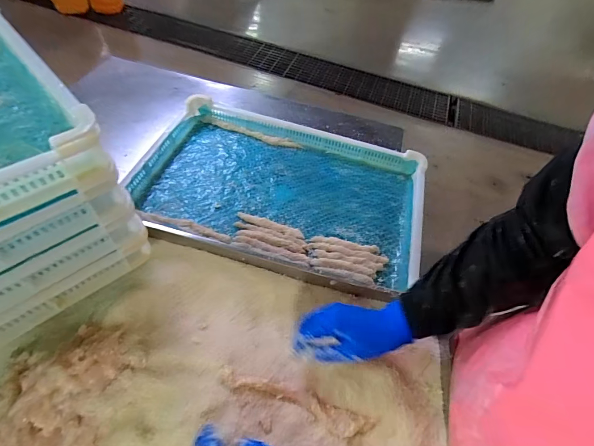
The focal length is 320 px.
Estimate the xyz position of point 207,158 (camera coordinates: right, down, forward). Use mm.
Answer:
(-210, -149, 753)

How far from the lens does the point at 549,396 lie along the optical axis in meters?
0.195

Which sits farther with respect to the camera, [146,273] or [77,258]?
[146,273]

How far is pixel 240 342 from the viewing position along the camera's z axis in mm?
502

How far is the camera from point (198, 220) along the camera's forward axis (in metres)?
0.643

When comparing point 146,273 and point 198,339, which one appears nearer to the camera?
point 198,339

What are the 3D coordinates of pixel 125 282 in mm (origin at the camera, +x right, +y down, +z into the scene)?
(-282, 98, 530)

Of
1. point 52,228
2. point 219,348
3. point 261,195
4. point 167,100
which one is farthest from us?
point 167,100

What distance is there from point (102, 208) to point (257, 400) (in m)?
0.326

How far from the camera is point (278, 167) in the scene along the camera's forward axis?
29.54 inches

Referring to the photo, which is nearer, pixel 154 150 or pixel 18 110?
pixel 18 110

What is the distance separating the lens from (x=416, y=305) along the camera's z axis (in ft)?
1.362

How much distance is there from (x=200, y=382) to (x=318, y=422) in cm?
16.9

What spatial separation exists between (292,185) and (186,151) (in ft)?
0.873

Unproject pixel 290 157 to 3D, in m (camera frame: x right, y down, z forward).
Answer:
(-0.014, -0.155, 0.774)

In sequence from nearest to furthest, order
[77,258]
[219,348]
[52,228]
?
[52,228] → [77,258] → [219,348]

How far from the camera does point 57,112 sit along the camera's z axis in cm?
38.7

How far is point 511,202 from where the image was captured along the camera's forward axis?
88.93 inches

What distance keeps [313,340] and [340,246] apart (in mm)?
237

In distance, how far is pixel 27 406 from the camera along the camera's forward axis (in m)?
0.394

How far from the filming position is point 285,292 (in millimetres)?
543

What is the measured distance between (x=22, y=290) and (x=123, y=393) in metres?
0.178

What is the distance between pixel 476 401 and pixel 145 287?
47.2 centimetres
